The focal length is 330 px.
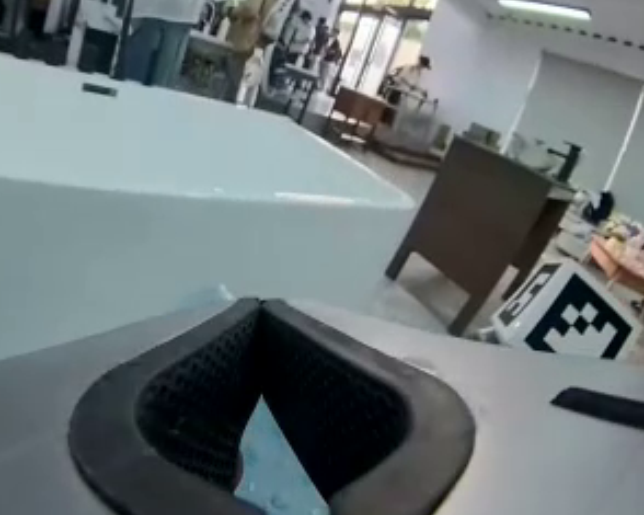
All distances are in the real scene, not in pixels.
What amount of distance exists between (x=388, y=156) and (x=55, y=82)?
452.7 centimetres

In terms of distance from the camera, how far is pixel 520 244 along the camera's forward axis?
127.0 cm

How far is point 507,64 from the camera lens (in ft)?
15.367

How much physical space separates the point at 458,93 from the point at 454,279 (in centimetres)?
510.6

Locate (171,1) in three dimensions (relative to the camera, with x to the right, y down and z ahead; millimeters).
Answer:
(-571, -980, 933)

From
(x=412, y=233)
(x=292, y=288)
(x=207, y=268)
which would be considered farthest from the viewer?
(x=412, y=233)

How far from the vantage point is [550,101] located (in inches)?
181.17

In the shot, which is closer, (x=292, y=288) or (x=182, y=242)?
(x=182, y=242)

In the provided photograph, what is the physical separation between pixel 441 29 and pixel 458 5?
108.5cm

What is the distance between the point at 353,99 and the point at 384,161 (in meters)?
0.953

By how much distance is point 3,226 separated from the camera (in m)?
0.291

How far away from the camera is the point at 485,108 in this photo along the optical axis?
16.827 feet

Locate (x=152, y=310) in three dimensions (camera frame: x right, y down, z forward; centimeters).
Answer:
(-27.2, 10.1, 52.2)

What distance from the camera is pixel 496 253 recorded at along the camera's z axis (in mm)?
1339

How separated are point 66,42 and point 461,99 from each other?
5.902m

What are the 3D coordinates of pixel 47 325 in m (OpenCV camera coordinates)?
(-0.402, 0.136, 0.421)

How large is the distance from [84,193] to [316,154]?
30.59 inches

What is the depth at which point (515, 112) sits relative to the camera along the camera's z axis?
4878 mm

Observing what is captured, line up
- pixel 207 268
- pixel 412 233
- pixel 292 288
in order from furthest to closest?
pixel 412 233, pixel 292 288, pixel 207 268

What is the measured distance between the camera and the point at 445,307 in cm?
167.2

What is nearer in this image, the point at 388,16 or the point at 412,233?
the point at 412,233

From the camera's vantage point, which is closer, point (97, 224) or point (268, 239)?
point (97, 224)

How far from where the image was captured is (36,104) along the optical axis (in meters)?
0.467
